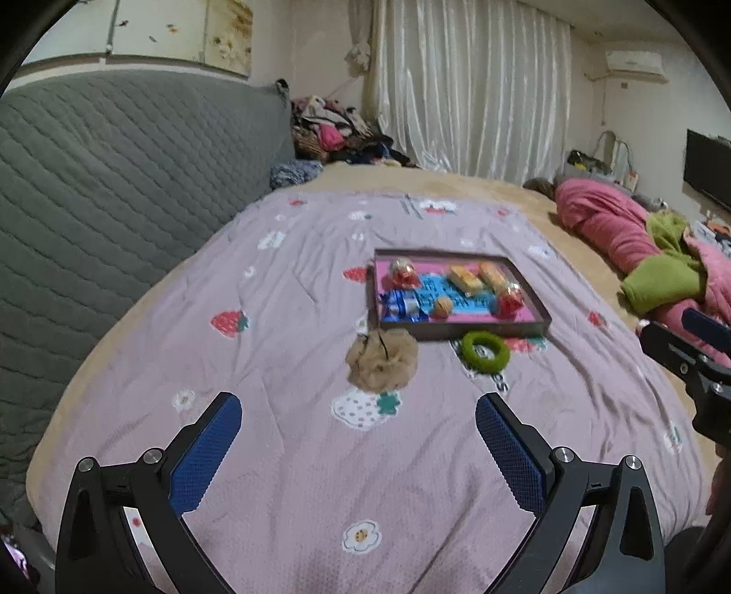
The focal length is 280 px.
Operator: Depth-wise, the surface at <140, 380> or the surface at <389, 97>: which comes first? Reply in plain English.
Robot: Of the surface at <140, 380> and the surface at <389, 97>, the shallower in depth is the surface at <140, 380>.
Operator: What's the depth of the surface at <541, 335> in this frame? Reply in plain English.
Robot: The z-distance from the camera to the surface at <541, 335> is 414mm.
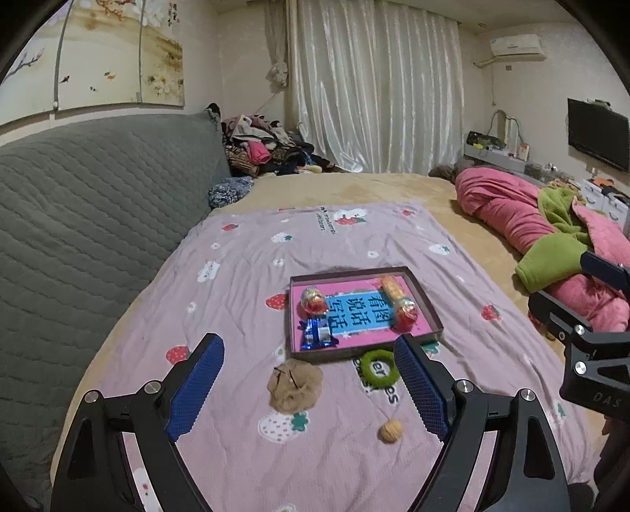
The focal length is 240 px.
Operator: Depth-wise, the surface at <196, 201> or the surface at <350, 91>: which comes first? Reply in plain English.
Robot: Of the surface at <196, 201> and the surface at <350, 91>, the shallower in depth is the surface at <196, 201>.
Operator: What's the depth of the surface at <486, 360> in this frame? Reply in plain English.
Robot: The z-distance from the camera to the surface at <486, 360> is 360mm.
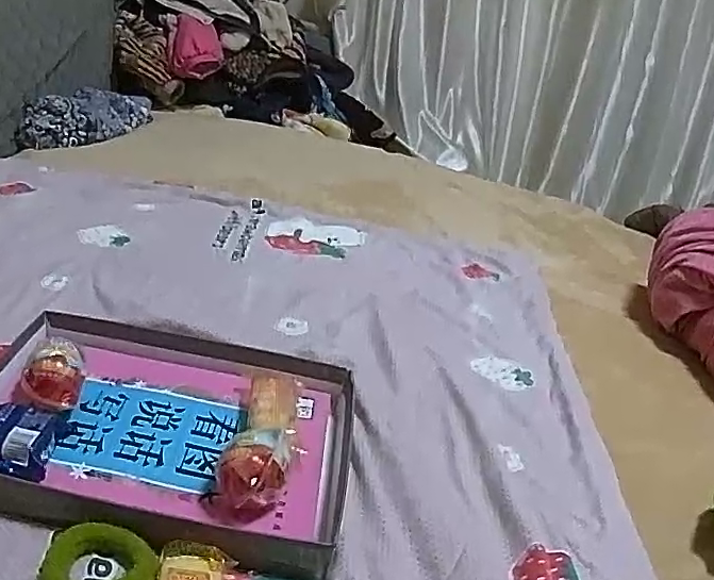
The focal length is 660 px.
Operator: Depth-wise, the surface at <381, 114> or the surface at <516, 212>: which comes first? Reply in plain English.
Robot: Of the surface at <381, 114> and the surface at <516, 212>, the shallower in depth is the surface at <516, 212>.
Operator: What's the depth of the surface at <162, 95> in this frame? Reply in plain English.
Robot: The z-distance from the camera to the surface at <162, 95> is 1782mm.
